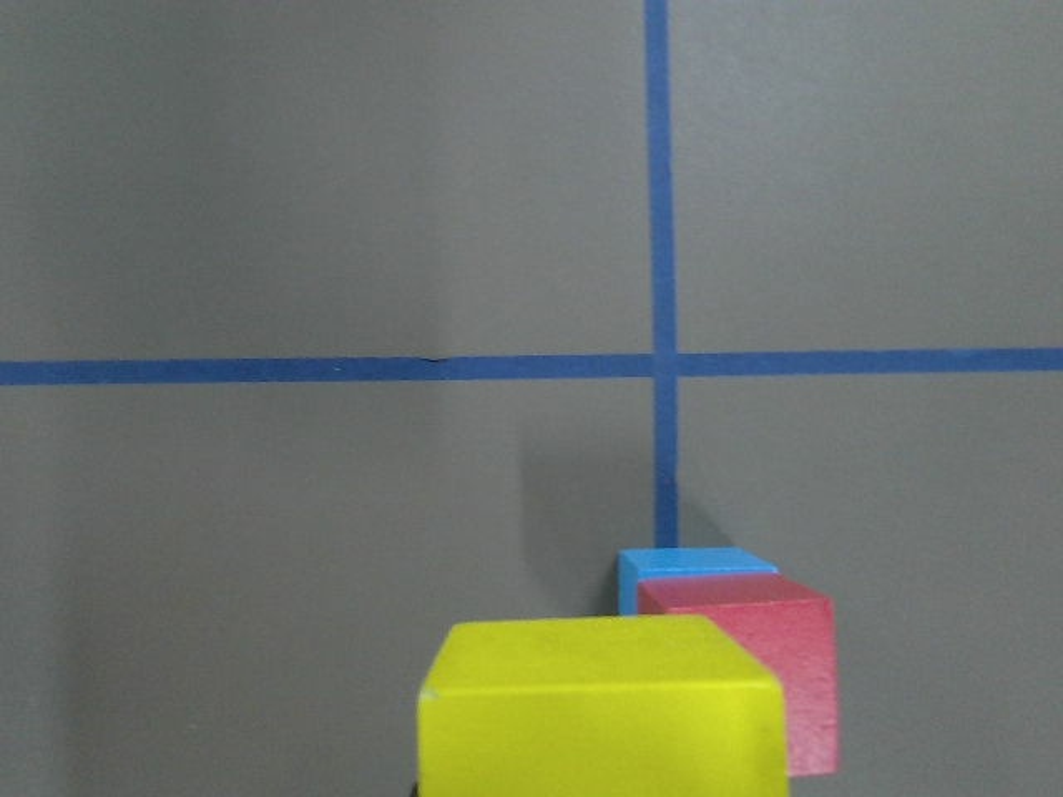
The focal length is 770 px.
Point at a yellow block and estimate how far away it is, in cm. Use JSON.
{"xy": [592, 706], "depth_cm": 11.9}
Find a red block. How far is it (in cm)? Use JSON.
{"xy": [773, 615], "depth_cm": 23.3}
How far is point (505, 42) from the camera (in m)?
0.330
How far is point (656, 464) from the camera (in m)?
0.324
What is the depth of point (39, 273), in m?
0.324
